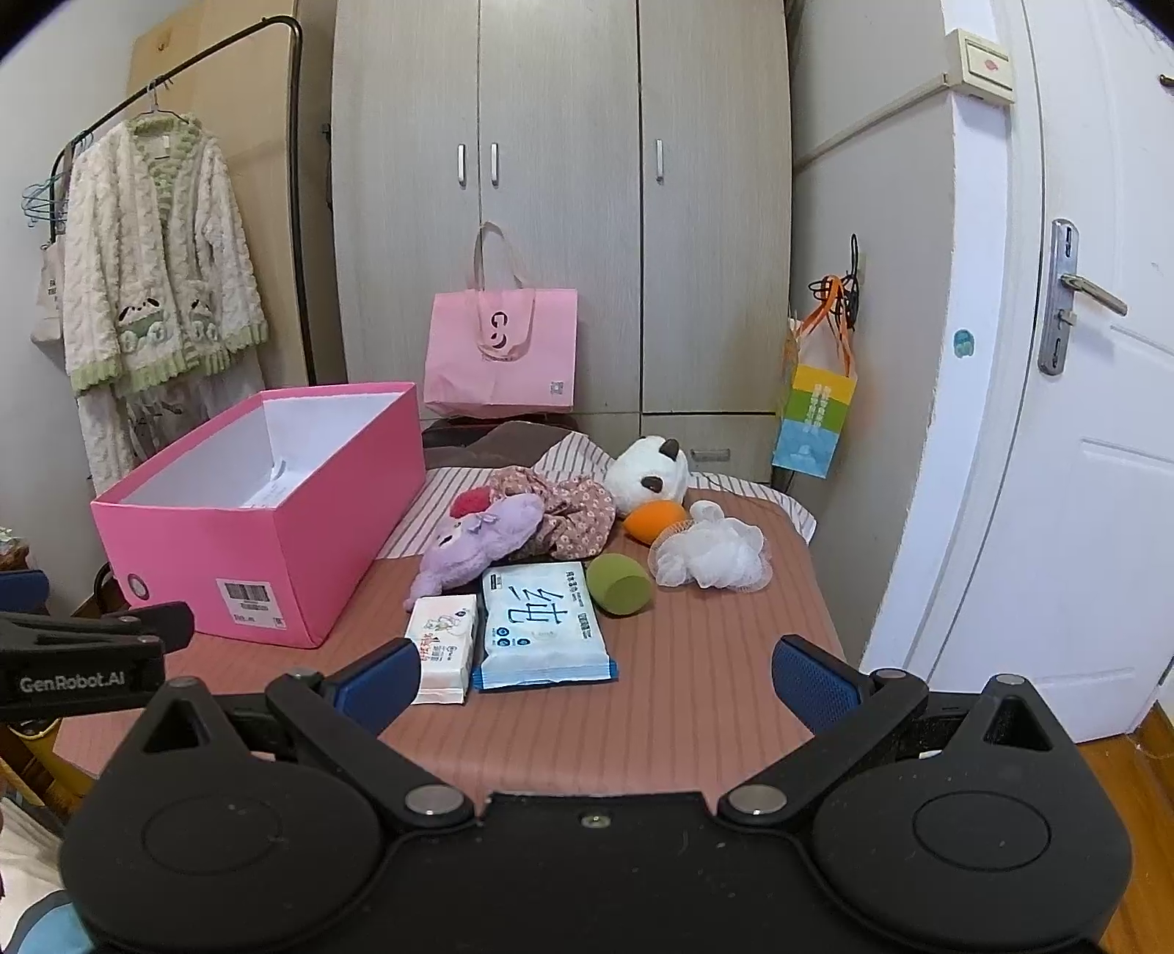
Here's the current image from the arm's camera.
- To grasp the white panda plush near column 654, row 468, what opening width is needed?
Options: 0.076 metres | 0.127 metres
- 0.076 metres
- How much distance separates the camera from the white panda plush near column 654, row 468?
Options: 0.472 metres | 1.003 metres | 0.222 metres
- 0.472 metres
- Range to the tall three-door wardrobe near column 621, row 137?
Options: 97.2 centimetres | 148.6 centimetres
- 97.2 centimetres
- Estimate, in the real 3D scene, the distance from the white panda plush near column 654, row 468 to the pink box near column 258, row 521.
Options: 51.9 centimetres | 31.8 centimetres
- 31.8 centimetres
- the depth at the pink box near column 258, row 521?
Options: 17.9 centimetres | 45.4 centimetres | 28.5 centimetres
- 28.5 centimetres
